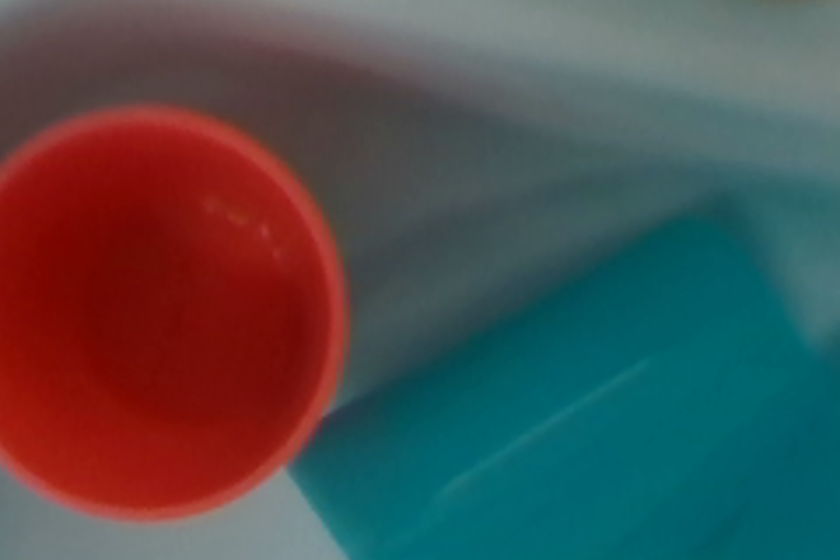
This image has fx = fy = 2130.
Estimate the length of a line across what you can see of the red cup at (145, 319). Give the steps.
Physical span ≈ 4.1 cm
Endpoints: (145, 110), (145, 519)
Span in pixels = 519 − 110 = 409 px
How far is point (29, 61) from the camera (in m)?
0.222
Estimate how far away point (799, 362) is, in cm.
24.3
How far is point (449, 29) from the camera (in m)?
0.206
